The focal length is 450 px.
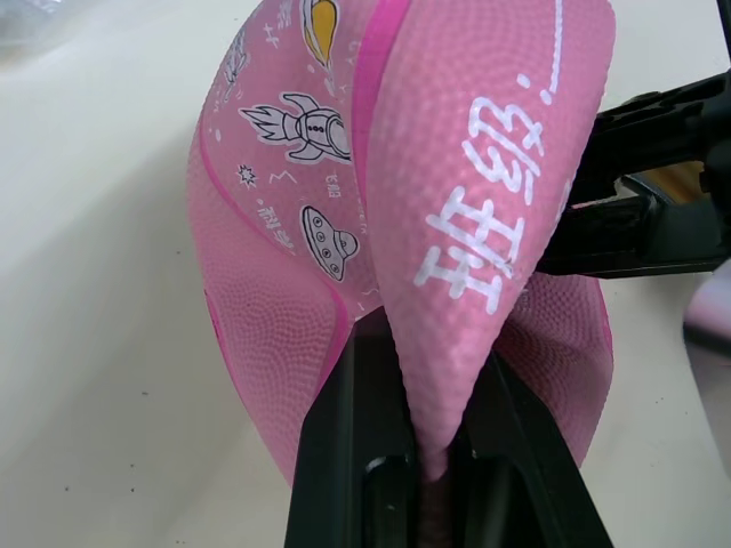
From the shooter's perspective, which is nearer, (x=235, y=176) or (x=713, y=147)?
(x=713, y=147)

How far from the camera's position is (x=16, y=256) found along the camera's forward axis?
0.765ft

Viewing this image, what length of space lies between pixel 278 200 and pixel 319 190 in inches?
0.62

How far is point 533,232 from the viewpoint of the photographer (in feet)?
0.201

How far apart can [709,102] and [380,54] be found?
88 millimetres

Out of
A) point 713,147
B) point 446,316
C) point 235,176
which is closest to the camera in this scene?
point 446,316

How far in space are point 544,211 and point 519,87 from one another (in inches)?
0.70

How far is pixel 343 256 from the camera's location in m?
0.112

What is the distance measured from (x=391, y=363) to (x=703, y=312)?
0.043 m

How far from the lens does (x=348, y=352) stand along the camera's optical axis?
0.231 ft

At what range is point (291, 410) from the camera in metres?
0.107

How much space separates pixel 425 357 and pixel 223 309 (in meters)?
0.095

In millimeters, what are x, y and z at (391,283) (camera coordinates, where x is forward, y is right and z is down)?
(61, 4, 2)

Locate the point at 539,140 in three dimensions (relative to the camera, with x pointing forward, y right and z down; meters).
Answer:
(0.062, 0.025, -0.018)

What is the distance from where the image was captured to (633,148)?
0.114 metres

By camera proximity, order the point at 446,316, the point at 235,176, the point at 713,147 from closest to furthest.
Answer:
1. the point at 446,316
2. the point at 713,147
3. the point at 235,176

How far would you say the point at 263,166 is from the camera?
0.393ft

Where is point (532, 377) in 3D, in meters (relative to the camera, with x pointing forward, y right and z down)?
(0.109, 0.041, 0.026)

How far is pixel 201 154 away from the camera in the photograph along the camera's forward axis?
150 mm

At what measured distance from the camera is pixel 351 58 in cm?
7.2

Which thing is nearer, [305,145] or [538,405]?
[538,405]

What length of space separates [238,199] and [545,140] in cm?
9.3

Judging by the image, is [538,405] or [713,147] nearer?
[538,405]
